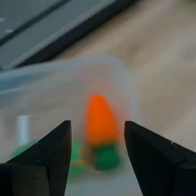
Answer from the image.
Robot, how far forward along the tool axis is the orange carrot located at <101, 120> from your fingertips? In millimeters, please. About 85 mm.
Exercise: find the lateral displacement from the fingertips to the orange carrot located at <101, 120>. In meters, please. Right: 0.010 m.
